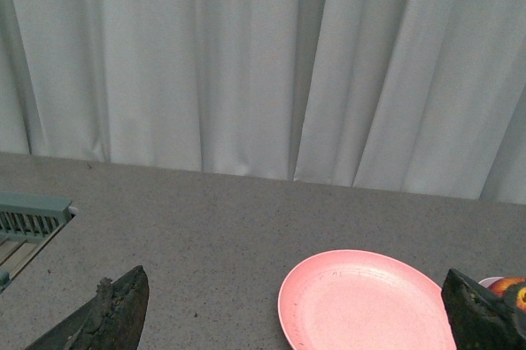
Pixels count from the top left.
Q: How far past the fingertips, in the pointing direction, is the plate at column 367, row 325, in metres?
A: about 0.229 m
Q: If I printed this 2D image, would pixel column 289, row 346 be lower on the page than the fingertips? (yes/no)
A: yes
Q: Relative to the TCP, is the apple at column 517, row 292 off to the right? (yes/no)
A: yes
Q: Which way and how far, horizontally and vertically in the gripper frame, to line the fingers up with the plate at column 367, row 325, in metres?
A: right 0.122 m; down 0.269 m
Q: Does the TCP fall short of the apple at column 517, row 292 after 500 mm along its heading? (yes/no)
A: no
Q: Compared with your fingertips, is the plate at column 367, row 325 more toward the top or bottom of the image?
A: bottom
